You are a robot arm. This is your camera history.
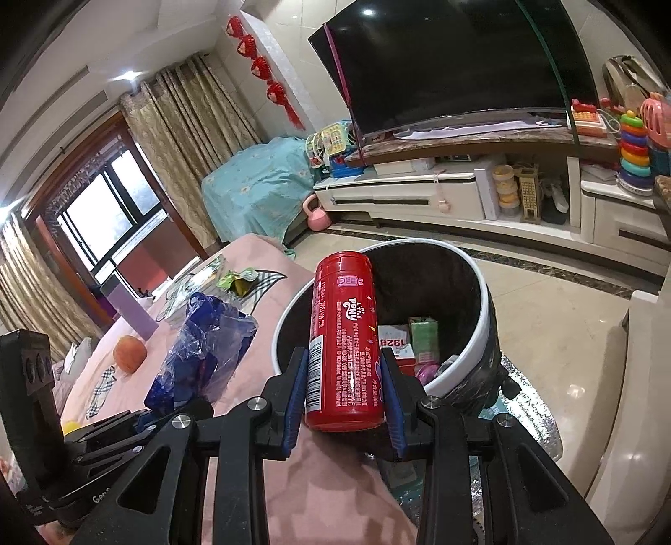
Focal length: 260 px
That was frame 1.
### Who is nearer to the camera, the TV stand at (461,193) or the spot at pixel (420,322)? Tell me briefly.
The spot at pixel (420,322) is in front.

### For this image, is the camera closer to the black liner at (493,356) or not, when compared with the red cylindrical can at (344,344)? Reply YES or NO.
NO.

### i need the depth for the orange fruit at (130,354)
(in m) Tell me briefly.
Roughly 0.432 m.

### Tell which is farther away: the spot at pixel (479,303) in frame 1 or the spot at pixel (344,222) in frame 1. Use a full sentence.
The farther one is the spot at pixel (344,222) in frame 1.

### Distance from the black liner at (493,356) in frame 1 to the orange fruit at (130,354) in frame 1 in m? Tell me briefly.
Roughly 0.661 m.

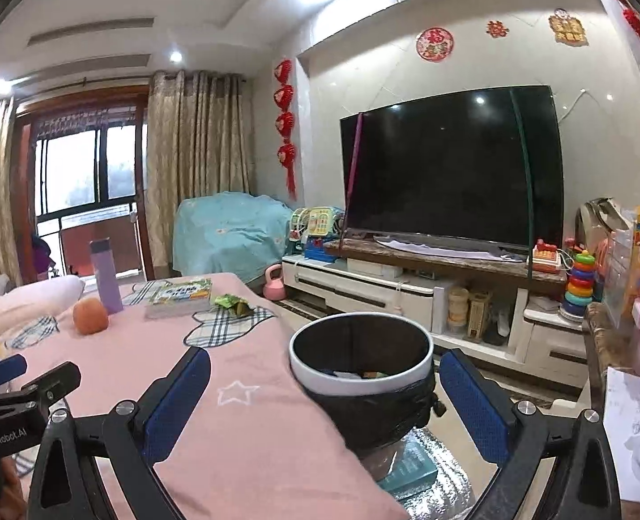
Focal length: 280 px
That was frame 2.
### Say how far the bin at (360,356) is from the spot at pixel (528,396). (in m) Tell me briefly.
They're about 0.826 m apart.

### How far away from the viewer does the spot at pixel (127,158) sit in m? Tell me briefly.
Estimated at 3.039 m.

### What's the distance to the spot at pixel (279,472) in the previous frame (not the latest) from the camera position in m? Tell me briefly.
0.161 m, roughly.

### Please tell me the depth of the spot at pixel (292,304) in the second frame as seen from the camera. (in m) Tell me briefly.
I'd say 1.900 m.

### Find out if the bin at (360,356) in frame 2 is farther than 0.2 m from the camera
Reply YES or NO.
YES.

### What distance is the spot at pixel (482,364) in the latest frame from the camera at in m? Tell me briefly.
About 0.959 m.

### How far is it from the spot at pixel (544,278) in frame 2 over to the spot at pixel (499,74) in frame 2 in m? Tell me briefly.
About 1.026 m.

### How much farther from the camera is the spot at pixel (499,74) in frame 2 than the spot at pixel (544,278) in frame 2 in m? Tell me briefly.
The gap is 0.174 m.

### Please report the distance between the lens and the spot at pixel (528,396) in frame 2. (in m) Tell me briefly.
The depth is 0.719 m.

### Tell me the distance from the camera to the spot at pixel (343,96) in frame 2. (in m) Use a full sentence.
The camera is 1.737 m from the spot at pixel (343,96) in frame 2.

